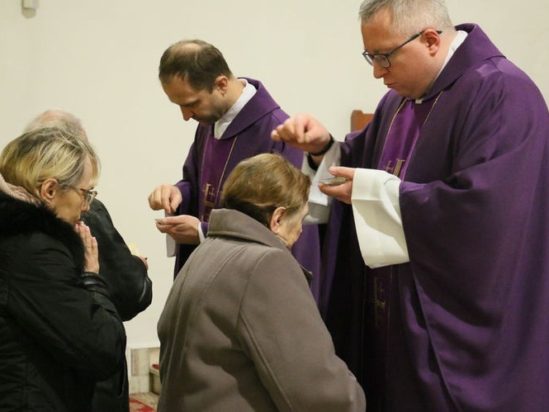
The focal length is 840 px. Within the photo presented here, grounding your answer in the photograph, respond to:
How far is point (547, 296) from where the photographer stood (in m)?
2.57

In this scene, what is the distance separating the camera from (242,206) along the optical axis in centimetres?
238

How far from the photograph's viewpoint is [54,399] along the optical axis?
2.41 metres

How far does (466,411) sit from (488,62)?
3.63 feet

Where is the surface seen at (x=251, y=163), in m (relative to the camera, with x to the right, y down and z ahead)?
(-0.07, -0.12, 2.43)

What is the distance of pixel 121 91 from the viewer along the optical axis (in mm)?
5861

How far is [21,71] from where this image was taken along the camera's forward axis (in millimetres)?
5544

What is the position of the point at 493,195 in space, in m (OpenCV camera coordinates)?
(0.64, -0.03, 2.47)

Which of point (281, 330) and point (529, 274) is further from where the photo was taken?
point (529, 274)

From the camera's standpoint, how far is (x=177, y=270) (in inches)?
162

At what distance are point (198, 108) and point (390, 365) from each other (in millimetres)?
1499

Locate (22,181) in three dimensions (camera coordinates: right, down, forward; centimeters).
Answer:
(-76, -7, 254)

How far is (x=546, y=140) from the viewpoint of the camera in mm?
2591

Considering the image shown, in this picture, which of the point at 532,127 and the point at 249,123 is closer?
the point at 532,127

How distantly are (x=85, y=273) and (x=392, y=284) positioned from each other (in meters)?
1.02

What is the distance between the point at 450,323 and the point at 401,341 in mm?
252

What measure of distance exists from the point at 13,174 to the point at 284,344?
39.8 inches

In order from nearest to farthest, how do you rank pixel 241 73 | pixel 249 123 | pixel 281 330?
1. pixel 281 330
2. pixel 249 123
3. pixel 241 73

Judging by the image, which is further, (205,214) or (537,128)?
(205,214)

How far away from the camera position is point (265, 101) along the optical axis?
380 cm

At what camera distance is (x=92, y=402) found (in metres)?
2.67

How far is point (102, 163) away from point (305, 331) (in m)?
3.91

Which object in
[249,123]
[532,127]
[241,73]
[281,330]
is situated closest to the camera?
[281,330]
